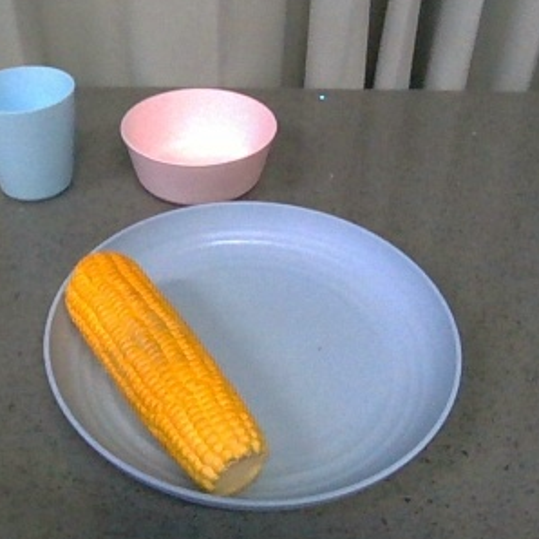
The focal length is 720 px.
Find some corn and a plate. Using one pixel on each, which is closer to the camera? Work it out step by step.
Corn: at (161, 369), depth ≈ 34.5 cm
Plate: at (328, 326), depth ≈ 43.0 cm
Compare the depths: 34.5 < 43.0
Closer to the camera: corn
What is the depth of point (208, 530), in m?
0.327
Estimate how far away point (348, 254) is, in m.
0.463
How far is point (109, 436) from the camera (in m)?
0.352
